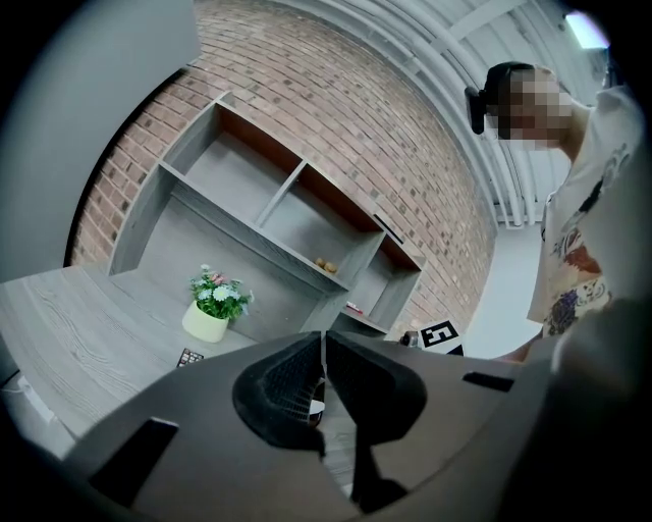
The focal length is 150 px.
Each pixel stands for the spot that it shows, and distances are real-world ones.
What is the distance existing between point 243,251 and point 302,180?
0.932ft

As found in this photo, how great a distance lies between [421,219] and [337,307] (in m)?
0.630

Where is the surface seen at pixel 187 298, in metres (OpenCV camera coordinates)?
(-0.437, 0.127, 0.389)

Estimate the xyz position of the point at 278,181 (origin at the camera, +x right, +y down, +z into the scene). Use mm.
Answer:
(-147, -246, 452)

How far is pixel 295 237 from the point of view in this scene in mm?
496

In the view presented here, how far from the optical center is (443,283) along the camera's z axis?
838 mm

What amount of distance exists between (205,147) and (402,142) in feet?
2.807

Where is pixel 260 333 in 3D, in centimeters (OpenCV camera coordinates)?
(-22.7, 26.7, 49.0)

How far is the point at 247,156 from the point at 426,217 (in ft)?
2.793

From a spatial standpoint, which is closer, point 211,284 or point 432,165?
point 211,284

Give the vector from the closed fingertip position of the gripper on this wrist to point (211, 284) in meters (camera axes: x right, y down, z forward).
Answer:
(-0.303, 0.016, 0.237)

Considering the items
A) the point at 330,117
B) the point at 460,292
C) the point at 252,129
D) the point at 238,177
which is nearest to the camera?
the point at 252,129

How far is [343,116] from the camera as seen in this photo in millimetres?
511

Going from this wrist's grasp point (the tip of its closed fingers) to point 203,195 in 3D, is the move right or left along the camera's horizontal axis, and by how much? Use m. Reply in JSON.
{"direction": "left", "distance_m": 0.279}

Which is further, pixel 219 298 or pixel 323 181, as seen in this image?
pixel 323 181

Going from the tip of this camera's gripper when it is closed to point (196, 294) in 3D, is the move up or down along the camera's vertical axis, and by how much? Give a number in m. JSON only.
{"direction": "down", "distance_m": 0.044}

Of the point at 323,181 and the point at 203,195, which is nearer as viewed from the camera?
the point at 203,195

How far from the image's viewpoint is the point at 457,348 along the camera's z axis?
0.485 ft

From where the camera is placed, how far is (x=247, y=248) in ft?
1.456

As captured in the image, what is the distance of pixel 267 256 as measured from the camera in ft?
1.501

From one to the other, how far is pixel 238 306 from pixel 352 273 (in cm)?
34.2

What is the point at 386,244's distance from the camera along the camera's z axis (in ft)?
1.726

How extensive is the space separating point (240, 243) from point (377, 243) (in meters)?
0.416

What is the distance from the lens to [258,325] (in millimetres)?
485

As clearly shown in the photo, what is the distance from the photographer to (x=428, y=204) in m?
0.714

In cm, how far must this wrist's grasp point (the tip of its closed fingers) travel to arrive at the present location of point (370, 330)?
55.8

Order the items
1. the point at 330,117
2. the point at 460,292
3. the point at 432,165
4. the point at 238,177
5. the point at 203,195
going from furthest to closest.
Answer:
the point at 460,292 > the point at 432,165 > the point at 330,117 > the point at 238,177 > the point at 203,195
